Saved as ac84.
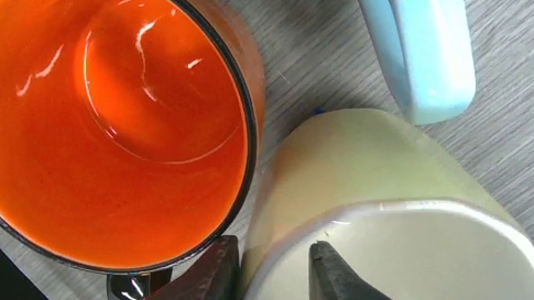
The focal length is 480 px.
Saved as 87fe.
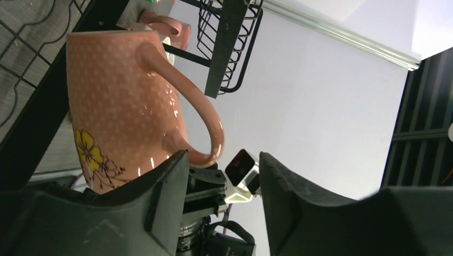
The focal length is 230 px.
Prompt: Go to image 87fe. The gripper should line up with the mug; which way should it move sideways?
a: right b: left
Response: b

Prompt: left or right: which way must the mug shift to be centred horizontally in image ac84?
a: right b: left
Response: b

